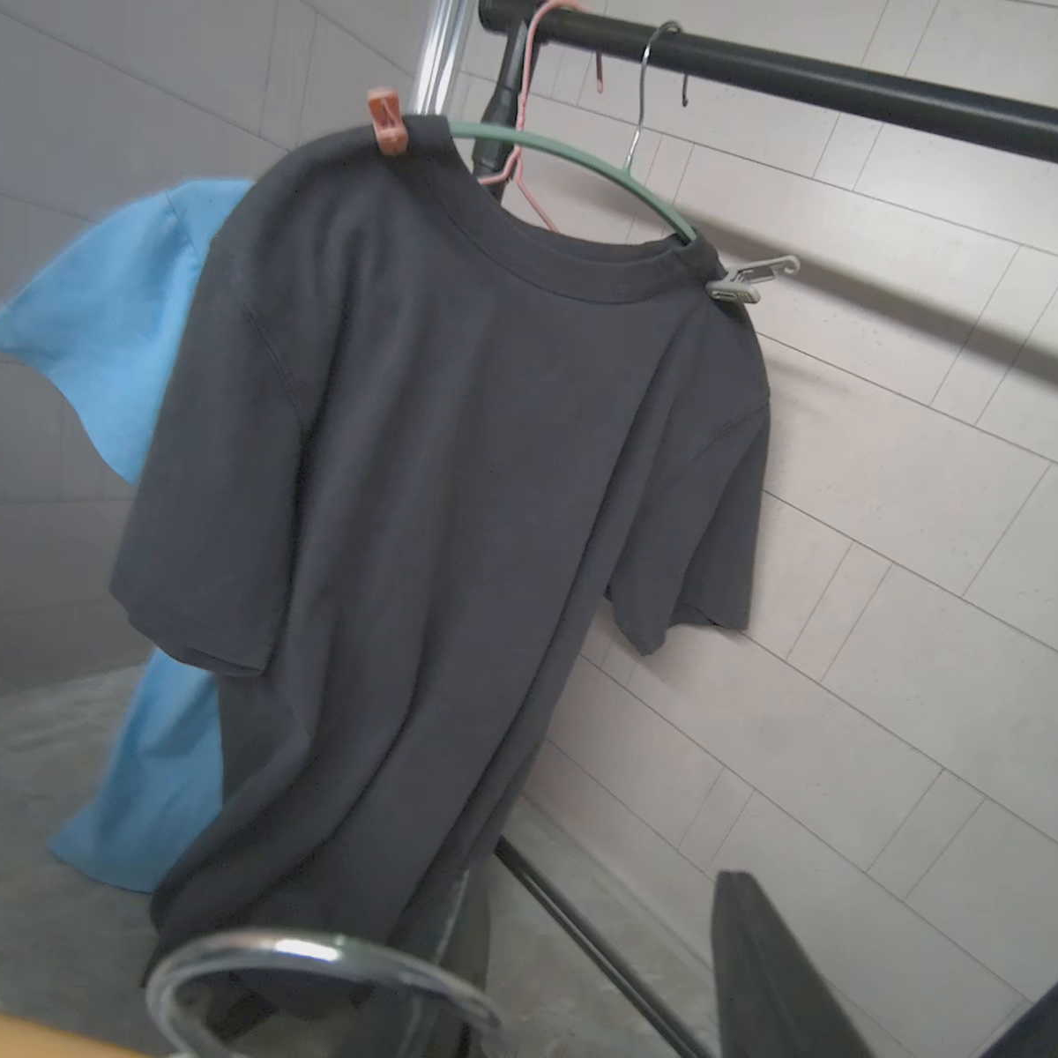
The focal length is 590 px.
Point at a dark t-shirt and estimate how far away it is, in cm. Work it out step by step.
Location: (462, 428)
Edges: (420, 119), (460, 870)
Span in pixels = √((460 - 420)² + (870 - 119)²) = 752 px
Physical span ≈ 50.8 cm
Distance = focal length × physical span / span in pixels = 590 × 50.8 / 752 = 39.9 cm
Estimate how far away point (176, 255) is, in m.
0.370
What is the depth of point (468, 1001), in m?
0.075
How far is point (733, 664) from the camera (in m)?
0.602
